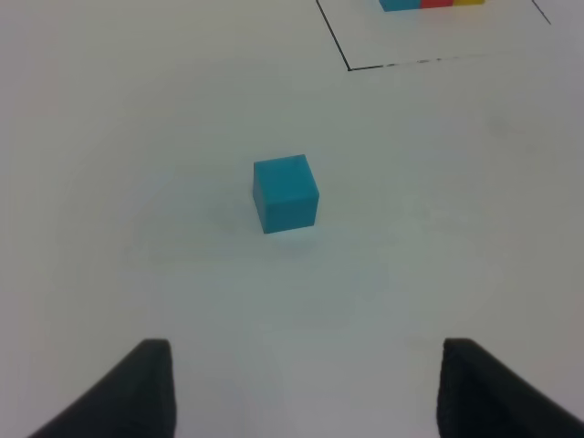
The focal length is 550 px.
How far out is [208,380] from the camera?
35.9 centimetres

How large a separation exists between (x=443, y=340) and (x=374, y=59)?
11.99 inches

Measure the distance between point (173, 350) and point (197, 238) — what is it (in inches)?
3.55

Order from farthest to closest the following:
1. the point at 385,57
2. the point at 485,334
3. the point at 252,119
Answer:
the point at 385,57
the point at 252,119
the point at 485,334

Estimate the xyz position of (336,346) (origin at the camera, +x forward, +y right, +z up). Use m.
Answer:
(0.379, 0.031, -0.089)

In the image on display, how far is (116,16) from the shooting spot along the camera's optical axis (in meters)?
0.57

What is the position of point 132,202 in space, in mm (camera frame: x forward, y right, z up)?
(437, -124, 11)

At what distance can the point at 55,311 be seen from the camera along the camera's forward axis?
37.8 centimetres

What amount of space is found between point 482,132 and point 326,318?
24.6 centimetres

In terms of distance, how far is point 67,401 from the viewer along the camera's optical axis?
13.54 inches

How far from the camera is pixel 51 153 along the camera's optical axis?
46.0 centimetres

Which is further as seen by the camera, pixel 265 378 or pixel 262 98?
pixel 262 98

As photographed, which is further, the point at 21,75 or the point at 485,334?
the point at 21,75

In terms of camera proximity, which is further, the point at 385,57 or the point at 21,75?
the point at 385,57

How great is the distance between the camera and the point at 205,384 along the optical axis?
35.6 centimetres

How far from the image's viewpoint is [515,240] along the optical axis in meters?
0.45

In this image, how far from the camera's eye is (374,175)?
0.47 m

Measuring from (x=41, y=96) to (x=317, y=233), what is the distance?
278 mm

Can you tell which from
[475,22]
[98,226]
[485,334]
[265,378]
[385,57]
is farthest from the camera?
[475,22]

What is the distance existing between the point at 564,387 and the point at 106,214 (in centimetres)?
34.9

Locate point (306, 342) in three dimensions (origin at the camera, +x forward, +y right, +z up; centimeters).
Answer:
(37.9, 1.0, -8.6)

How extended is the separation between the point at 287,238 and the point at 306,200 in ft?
0.13

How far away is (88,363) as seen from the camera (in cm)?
35.9
